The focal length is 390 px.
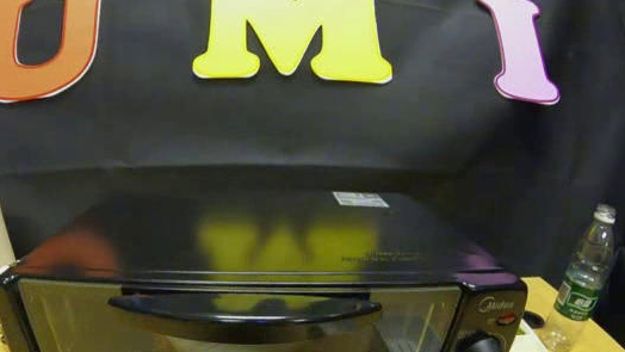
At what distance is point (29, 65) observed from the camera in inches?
20.27

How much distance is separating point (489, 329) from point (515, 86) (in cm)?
62.4

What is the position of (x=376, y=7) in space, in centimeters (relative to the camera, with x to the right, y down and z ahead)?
(12.8, -35.4, 63.3)

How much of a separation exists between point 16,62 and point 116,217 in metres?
0.517

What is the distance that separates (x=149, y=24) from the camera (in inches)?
22.21

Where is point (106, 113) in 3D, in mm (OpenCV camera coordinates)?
(-324, -130, 551)

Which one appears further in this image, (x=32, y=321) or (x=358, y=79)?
(x=358, y=79)

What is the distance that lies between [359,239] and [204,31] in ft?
1.671

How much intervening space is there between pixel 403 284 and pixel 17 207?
65.3 cm

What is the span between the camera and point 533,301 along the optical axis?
50.3 cm

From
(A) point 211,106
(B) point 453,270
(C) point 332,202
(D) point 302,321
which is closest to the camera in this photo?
(D) point 302,321

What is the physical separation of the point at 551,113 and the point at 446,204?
33.7 cm

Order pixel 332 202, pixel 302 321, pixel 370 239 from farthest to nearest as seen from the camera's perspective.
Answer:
1. pixel 332 202
2. pixel 370 239
3. pixel 302 321

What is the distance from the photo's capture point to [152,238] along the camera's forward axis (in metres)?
0.229

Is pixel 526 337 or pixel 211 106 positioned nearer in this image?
pixel 526 337

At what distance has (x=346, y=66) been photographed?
625mm

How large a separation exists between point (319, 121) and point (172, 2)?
0.346 m

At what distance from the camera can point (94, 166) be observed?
1.802 feet

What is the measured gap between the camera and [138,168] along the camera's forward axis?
0.564 metres

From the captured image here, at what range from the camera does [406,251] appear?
0.762 feet

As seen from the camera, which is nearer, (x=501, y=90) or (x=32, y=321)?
(x=32, y=321)

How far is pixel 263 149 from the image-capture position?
59.9 centimetres

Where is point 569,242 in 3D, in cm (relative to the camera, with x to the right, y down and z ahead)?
(59.8, 12.7, 71.8)
